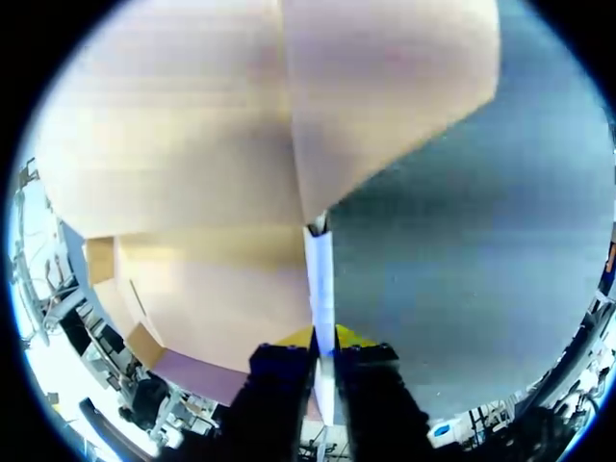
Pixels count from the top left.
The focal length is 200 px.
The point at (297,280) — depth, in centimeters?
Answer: 10.7 cm
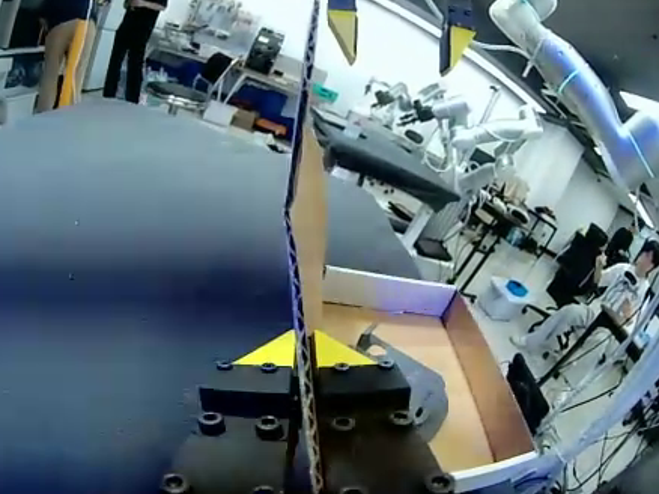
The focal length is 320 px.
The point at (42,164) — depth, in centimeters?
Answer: 25.0 cm
